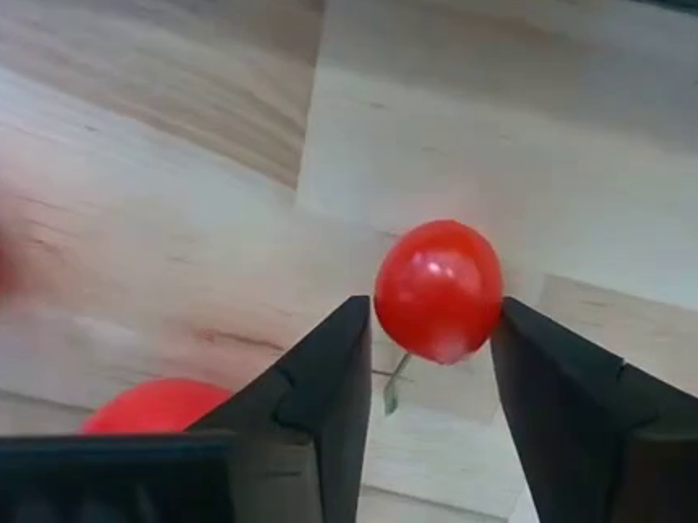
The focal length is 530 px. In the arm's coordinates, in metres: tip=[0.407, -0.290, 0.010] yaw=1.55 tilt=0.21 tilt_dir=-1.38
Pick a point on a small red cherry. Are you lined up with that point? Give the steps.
Small red cherry: pixel (435, 291)
Spot straight below the gripper: (444, 317)
Offset right in the picture ≈ -0.001 m
Offset up in the picture ≈ 0.011 m
Picture right, in the arm's axes = (cos(yaw), sin(yaw)) = (cos(1.55), sin(1.55)) = (0.021, 1.000)
Picture up, in the arm's axes = (-sin(yaw), cos(yaw)) = (-1.000, 0.021)
Move = offset right * picture right + offset up * picture up = -0.001 * (0.021, 1.000) + 0.011 * (-1.000, 0.021) = (-0.011, -0.001) m
Goal = tip + move = (0.407, -0.290) + (-0.011, -0.001) = (0.396, -0.291) m
Length of the move = sqrt((-0.011)^2 + (-0.001)^2) = 0.011 m
Lined up (within 0.02 m)? 0.011 < 0.02, so yes
